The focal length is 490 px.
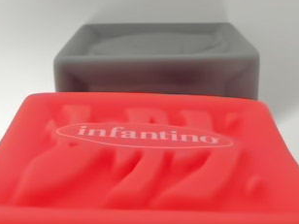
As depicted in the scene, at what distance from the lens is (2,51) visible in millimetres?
182

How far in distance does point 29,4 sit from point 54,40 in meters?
0.015

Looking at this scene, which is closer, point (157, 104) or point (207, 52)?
point (157, 104)

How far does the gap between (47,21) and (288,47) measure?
88 millimetres

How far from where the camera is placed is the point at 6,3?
0.176m

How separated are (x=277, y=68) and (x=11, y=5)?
99 mm

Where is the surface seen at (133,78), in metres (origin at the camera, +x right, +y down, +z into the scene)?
(-0.004, -0.009, 0.131)

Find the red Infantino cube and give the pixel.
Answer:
[140, 222]

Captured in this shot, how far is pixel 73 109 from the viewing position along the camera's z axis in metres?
0.097

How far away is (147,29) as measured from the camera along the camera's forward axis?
0.574 ft

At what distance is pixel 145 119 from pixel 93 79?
1.53 inches

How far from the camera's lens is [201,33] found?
0.557 feet

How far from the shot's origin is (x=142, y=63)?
0.129 metres

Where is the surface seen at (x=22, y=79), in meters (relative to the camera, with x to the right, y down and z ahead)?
(-0.048, -0.012, 0.185)

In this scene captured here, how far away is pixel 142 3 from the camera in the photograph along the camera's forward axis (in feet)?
0.572

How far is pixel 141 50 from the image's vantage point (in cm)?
14.1

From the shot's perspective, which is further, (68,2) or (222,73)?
(68,2)
